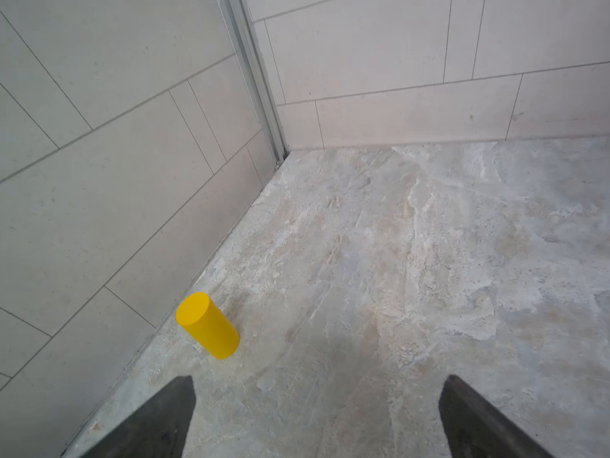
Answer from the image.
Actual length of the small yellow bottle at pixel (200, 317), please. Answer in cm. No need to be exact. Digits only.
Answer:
6
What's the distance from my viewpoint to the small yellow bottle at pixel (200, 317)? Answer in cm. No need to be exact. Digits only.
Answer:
21
